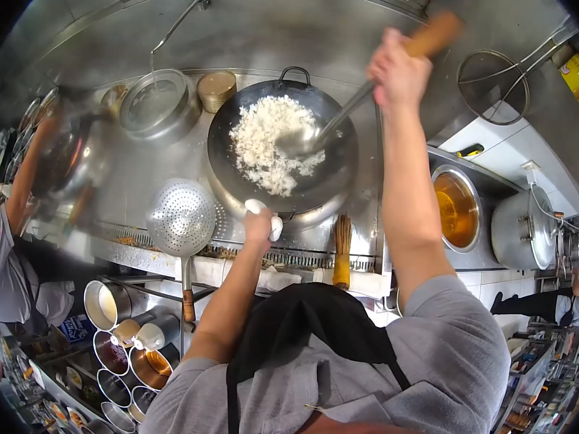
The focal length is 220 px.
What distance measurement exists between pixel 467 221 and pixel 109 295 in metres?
1.313

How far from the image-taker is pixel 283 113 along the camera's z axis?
2.258 feet

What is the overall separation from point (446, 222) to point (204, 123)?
101.5 centimetres

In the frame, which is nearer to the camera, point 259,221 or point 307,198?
point 259,221

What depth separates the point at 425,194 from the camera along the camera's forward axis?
0.275 m

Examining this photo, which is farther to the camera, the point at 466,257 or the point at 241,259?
the point at 466,257

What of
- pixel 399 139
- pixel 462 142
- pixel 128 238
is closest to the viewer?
pixel 399 139

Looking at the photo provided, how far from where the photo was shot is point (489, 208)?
30.47 inches

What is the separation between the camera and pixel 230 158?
2.079ft

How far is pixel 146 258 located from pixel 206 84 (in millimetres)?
708

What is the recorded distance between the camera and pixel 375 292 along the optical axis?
2.301 ft

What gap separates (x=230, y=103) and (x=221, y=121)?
65 millimetres

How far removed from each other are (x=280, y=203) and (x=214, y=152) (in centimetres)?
24.7

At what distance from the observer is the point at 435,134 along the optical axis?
552 millimetres

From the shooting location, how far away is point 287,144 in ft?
1.764

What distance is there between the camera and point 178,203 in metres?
0.687

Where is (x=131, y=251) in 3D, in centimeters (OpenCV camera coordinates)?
(-57.9, 12.2, 65.4)

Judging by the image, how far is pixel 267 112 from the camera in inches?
26.77

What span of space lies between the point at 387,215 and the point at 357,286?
45.1 centimetres

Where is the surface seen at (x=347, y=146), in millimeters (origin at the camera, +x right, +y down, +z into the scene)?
(179, -222, 653)

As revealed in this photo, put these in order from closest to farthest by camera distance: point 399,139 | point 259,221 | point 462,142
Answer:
point 399,139, point 259,221, point 462,142

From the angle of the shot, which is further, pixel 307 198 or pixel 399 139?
pixel 307 198

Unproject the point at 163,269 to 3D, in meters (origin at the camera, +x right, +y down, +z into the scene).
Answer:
(-0.433, 0.178, 0.657)
